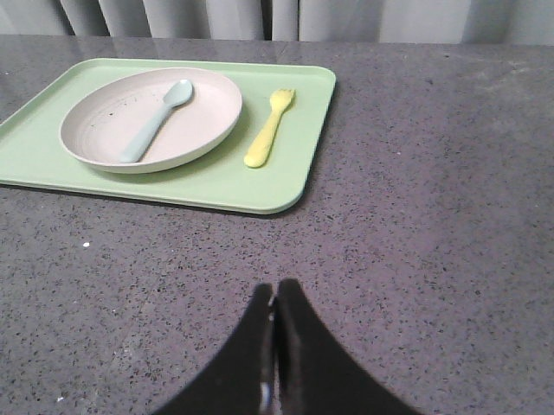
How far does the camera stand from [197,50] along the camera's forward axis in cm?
65.4

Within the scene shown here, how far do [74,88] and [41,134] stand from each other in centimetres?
11.0

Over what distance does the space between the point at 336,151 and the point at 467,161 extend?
0.124 metres

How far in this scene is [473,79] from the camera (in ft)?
1.710

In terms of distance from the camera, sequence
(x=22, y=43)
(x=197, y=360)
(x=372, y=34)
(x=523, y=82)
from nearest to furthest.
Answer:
(x=197, y=360) → (x=523, y=82) → (x=372, y=34) → (x=22, y=43)

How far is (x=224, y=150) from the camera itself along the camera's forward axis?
17.87 inches

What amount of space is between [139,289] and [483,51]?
1.720ft

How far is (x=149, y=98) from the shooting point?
0.539 m

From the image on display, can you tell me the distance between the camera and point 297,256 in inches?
13.44

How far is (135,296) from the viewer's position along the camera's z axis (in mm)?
326

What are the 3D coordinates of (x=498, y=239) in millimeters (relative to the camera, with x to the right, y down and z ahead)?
(176, 33, 337)

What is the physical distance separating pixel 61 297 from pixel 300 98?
1.099 ft

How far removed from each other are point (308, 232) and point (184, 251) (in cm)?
10.5

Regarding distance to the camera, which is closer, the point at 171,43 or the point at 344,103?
the point at 344,103

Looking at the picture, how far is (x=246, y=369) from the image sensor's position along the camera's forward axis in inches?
2.88

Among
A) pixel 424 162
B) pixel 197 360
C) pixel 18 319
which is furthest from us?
pixel 424 162

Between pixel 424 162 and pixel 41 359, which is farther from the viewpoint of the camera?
pixel 424 162

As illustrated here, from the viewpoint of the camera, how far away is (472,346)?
0.904 ft

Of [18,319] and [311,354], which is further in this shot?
[18,319]

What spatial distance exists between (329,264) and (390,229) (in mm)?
63

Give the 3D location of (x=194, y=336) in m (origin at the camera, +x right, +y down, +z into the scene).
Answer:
(-0.055, 0.097, 0.297)

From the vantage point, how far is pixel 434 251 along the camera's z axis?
0.334 meters

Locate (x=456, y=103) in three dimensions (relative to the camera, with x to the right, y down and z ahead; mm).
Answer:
(206, -107, 486)
